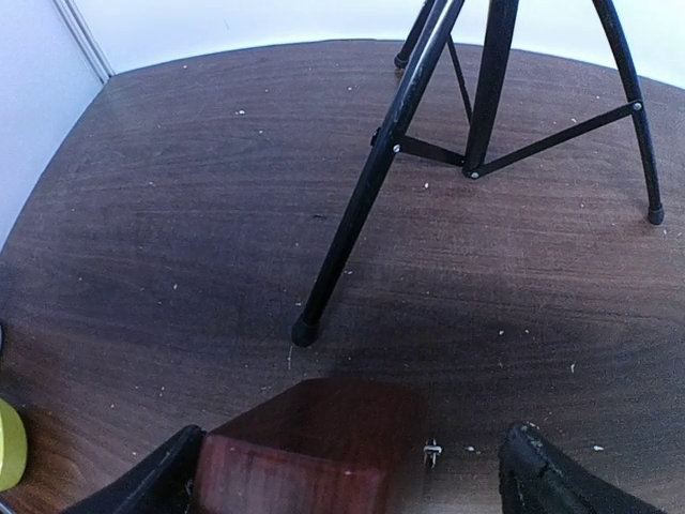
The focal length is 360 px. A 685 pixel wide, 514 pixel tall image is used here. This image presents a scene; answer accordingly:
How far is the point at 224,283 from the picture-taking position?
30.4 centimetres

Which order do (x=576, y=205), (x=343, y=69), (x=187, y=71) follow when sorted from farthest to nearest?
1. (x=187, y=71)
2. (x=343, y=69)
3. (x=576, y=205)

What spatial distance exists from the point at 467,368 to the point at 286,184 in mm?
236

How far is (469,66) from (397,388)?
1.352 feet

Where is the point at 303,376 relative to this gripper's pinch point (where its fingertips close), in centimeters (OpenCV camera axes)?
(-3.5, 3.6, 16.7)

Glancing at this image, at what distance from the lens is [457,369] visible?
24.9cm

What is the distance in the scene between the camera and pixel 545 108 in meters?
0.375

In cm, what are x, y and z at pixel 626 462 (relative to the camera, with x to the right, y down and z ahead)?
(21.6, 16.1, 19.1)

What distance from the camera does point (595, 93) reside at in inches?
15.29

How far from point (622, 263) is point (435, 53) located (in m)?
0.264

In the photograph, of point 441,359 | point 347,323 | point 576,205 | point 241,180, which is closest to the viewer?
point 441,359

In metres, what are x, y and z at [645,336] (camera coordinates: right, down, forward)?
(0.259, 0.071, 0.236)

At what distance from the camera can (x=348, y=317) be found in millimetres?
279

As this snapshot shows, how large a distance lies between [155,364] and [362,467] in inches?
10.84

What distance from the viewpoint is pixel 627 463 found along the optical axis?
0.624ft

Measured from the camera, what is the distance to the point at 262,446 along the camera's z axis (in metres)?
0.065

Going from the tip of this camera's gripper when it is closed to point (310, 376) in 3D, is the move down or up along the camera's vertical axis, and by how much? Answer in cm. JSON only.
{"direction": "down", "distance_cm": 3.6}

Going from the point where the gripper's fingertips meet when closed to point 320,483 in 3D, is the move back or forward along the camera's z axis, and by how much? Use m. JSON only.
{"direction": "back", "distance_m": 0.033}

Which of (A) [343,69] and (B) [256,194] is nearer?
(B) [256,194]

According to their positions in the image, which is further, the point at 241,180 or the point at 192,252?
the point at 241,180

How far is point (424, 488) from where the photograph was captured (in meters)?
0.208

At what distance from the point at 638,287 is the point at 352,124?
0.337m

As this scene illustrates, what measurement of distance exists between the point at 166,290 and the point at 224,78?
33.5cm

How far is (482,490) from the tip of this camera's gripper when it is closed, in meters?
0.181

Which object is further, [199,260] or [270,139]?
[270,139]

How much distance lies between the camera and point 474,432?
22.5 centimetres

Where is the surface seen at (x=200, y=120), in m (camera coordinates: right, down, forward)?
(-0.192, -0.175, 0.425)
